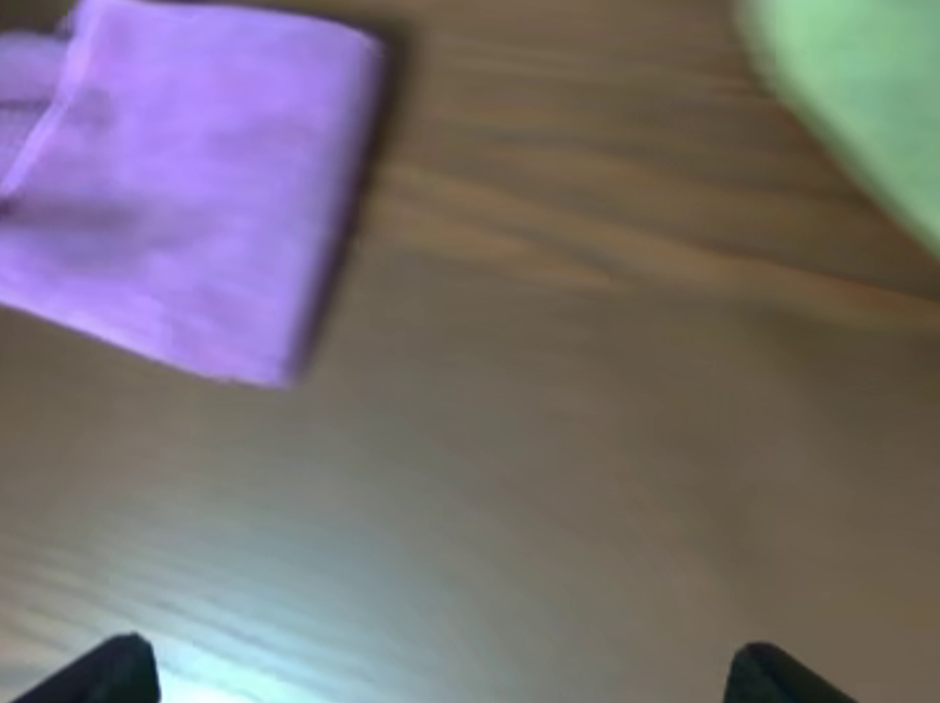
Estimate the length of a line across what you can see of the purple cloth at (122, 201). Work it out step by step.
Physical size ≈ 12.5 cm
Endpoints: (80, 328), (187, 7)
Size in pixels = √((187 - 80)² + (328 - 7)²) = 338 px
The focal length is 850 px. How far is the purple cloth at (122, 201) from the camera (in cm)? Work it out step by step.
Distance from the camera = focal length × physical size / size in pixels = 850 × 12.5 / 338 = 31.4 cm
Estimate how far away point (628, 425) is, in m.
0.308
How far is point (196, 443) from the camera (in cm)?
33.0
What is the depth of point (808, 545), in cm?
29.4
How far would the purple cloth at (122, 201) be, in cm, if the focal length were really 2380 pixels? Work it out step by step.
Distance from the camera = focal length × physical size / size in pixels = 2380 × 12.5 / 338 = 88.0 cm
